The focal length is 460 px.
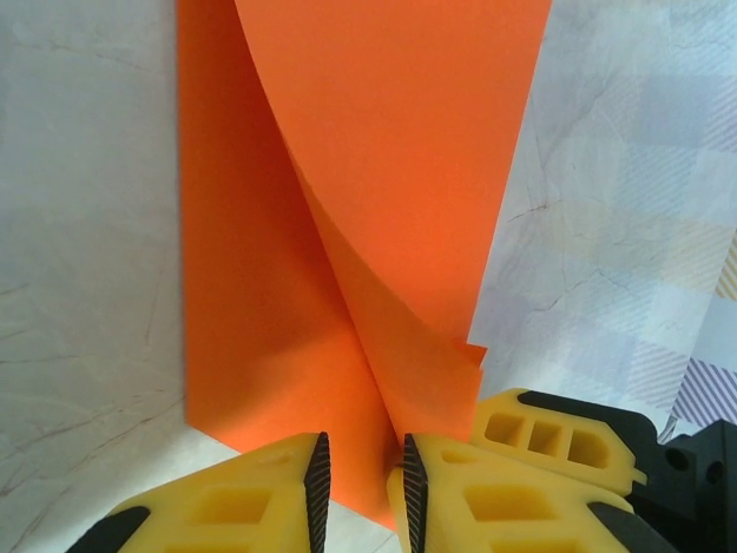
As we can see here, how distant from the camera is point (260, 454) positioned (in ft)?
0.26

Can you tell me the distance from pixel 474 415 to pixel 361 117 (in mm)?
97

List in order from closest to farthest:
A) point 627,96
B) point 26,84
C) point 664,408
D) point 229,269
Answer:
point 26,84
point 229,269
point 627,96
point 664,408

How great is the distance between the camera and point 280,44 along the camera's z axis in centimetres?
8.3

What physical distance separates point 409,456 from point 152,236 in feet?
0.20

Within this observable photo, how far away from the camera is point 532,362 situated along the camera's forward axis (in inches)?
8.32

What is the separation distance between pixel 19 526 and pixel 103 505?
0.50 inches

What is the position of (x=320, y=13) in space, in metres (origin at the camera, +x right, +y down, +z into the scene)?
(-0.009, -0.050, 0.087)

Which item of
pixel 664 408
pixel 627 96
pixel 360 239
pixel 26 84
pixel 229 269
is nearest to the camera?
pixel 26 84

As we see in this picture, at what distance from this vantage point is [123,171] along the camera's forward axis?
72 mm

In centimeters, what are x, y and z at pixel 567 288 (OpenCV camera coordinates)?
(9.2, 0.5, 21.4)

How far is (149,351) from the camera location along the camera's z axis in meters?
0.08

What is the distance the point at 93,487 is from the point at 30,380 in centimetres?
2.6

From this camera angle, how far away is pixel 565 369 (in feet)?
0.81

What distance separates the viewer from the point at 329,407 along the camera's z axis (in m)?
0.12

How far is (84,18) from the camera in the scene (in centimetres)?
6.3

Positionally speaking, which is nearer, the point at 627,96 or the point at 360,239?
the point at 360,239

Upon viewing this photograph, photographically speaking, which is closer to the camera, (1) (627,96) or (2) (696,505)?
(2) (696,505)

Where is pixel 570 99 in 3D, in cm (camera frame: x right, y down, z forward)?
(7.2, -6.3, 16.5)

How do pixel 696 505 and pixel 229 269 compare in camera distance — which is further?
pixel 696 505

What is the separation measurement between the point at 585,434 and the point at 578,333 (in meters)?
0.12

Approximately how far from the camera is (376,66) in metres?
0.10

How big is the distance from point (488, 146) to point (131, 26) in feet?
0.32
